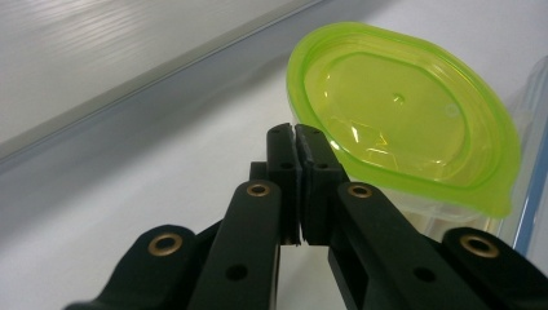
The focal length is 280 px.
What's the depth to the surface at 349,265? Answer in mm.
Roughly 74 millimetres

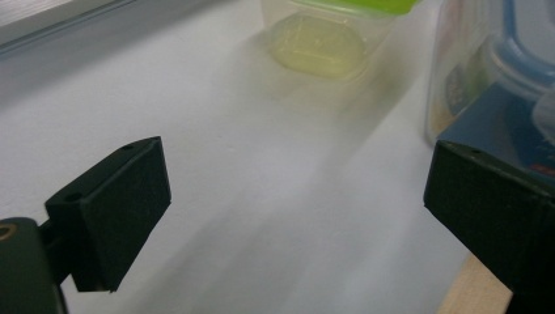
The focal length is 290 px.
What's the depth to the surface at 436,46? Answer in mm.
Roughly 214 millimetres

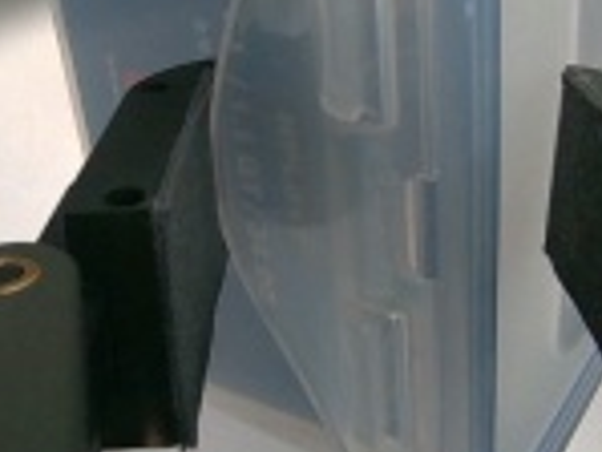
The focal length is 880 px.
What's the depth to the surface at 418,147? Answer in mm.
Roughly 110 millimetres

